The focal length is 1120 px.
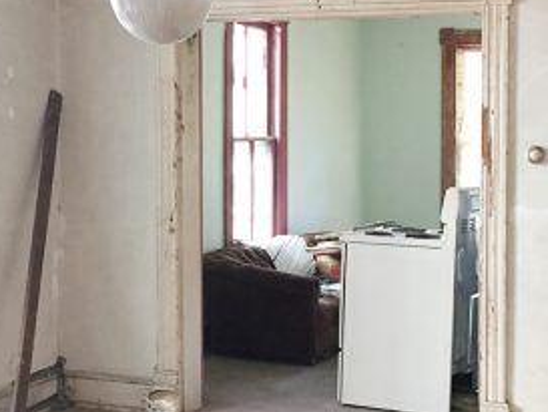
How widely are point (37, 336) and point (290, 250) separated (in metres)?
2.45

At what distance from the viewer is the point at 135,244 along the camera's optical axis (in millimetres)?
6348

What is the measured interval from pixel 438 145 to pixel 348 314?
12.9 ft

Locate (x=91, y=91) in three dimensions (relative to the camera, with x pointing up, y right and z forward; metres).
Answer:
(0.64, -1.02, 6.37)

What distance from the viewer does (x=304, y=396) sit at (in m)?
6.63

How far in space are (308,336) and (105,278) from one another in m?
1.63

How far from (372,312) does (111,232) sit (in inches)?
60.6

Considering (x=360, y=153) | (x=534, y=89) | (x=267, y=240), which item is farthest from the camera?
(x=360, y=153)

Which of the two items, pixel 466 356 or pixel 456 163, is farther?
pixel 456 163

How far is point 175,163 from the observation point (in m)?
6.22

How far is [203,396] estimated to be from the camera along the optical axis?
6.57m

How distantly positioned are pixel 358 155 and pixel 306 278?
3.01 meters

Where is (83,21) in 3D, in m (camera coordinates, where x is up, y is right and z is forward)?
(1.03, -1.06, 6.35)

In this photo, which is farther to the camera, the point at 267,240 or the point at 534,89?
the point at 267,240

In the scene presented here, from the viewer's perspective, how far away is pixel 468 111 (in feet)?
32.9

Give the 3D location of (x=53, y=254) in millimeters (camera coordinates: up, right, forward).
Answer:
(-273, -1253, 6507)

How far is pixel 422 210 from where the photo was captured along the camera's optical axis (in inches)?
400

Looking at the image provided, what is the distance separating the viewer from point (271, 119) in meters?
9.19

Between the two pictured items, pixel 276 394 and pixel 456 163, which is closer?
pixel 276 394

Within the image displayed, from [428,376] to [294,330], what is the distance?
61.2 inches

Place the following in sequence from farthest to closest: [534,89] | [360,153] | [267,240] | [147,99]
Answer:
[360,153]
[267,240]
[147,99]
[534,89]

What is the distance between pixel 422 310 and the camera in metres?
6.20

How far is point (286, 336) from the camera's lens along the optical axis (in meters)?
7.55
